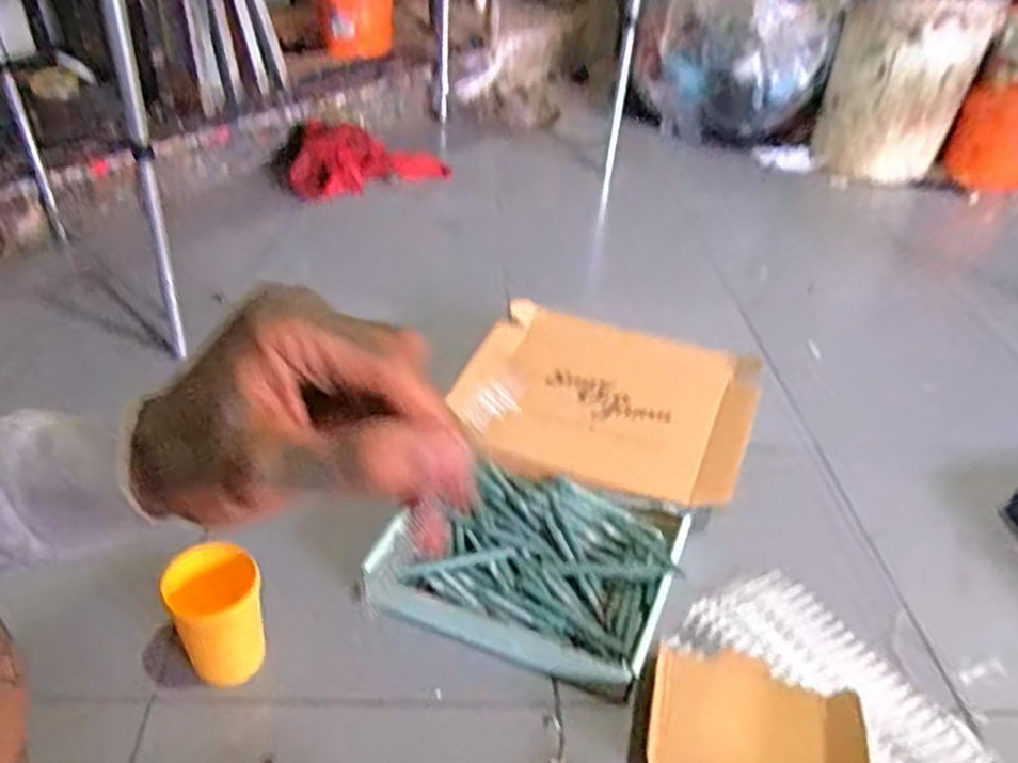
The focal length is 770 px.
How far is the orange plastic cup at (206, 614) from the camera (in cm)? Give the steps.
Endpoints: (211, 541), (212, 687)
Real size ≈ 14.4 cm
Size in the image = sqrt((212 - 211)^2 + (687 - 541)^2) = 146 px
Depth = focal length * real size / size in the image = 770 * 14.4 / 146 = 75.9 cm
